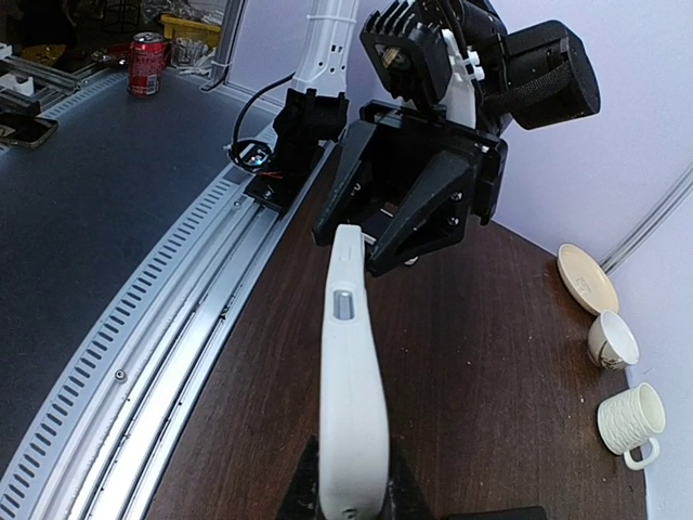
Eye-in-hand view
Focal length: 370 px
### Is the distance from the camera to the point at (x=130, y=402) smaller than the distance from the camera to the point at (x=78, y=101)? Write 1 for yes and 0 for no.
1

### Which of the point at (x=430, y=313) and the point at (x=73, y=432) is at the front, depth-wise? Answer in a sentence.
Comparing the point at (x=430, y=313) and the point at (x=73, y=432), the smaller distance from the camera belongs to the point at (x=73, y=432).

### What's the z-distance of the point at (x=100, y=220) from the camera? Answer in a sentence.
The image puts the point at (x=100, y=220) at a depth of 37.7 cm.

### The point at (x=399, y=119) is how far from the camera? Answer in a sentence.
Seen from the camera, the point at (x=399, y=119) lies at a depth of 21.6 cm.

